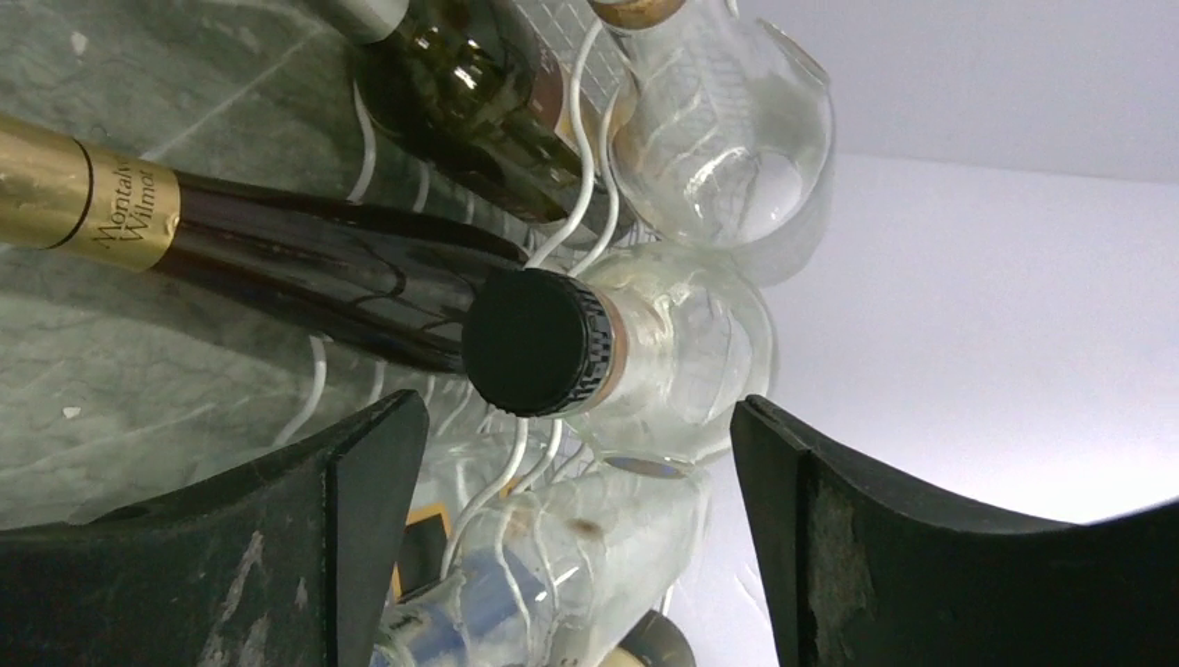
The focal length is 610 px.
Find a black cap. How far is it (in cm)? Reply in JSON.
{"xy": [538, 334], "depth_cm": 11.0}
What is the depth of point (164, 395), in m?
0.209
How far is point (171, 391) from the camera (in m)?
0.210
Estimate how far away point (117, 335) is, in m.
0.191
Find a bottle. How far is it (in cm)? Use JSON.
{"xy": [370, 274], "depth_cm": 21.1}
